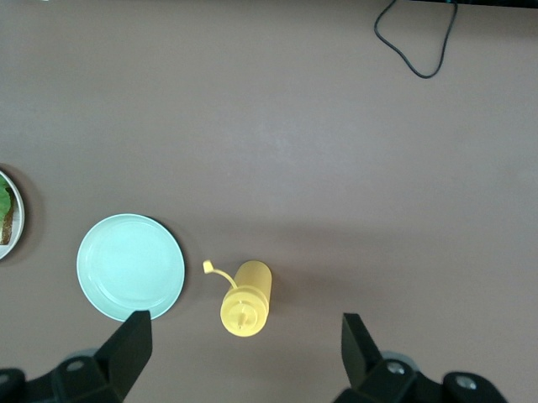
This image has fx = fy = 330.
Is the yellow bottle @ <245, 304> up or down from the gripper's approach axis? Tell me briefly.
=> Move down.
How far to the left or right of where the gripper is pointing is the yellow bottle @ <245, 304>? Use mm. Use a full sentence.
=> The side-to-side move that centers the gripper on the yellow bottle @ <245, 304> is 19 millimeters to the left.
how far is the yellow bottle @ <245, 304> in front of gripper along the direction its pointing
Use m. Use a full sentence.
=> For the fingertips to be even with the yellow bottle @ <245, 304>, the arm must advance 0.242 meters.
